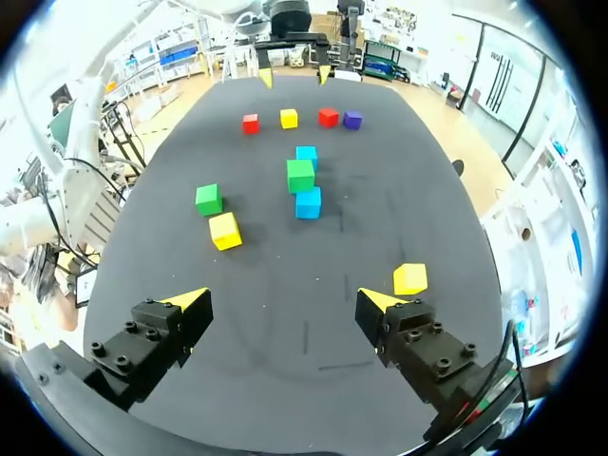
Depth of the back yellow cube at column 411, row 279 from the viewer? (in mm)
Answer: Roughly 183 mm.
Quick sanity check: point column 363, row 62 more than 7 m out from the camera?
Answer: No.
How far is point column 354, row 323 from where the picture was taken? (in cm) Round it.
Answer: Roughly 19 cm.
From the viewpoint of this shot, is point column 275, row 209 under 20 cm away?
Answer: No.
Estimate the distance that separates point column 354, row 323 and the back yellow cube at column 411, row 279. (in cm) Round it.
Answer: Roughly 8 cm.
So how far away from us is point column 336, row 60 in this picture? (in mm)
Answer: Roughly 2488 mm.
